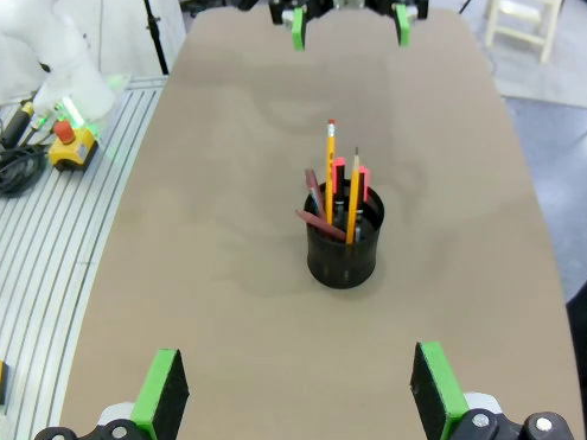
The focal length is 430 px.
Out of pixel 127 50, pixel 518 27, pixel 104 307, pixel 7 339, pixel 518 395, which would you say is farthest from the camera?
pixel 518 27

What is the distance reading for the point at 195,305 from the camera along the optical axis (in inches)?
19.30

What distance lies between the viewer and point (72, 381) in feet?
1.440

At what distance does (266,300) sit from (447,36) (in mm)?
662

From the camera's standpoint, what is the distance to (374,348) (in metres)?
0.448

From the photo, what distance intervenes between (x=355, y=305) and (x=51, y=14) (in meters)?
0.760

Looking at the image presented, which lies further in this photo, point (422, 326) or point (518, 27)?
point (518, 27)

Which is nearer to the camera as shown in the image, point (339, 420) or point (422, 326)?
point (339, 420)

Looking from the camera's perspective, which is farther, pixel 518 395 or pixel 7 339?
pixel 7 339

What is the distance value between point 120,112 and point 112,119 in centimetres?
2.6

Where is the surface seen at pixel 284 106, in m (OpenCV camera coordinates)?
(-0.015, -0.185, 0.684)

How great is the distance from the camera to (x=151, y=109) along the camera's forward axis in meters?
0.915

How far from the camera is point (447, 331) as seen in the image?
1.477 ft

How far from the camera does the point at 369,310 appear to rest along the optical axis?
474 mm

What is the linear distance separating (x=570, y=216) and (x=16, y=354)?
2032 millimetres

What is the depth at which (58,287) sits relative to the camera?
667 millimetres

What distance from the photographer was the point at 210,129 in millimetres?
663

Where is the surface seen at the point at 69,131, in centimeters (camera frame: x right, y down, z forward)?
(-44.7, -18.1, 77.0)

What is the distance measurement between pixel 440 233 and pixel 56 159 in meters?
0.741

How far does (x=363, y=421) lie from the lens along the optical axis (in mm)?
402

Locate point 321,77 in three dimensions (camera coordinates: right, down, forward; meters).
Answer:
(0.049, -0.248, 0.722)

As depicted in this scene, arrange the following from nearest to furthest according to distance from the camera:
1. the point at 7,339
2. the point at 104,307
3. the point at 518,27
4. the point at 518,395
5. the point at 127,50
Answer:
the point at 518,395
the point at 104,307
the point at 7,339
the point at 127,50
the point at 518,27

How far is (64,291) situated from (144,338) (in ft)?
0.963
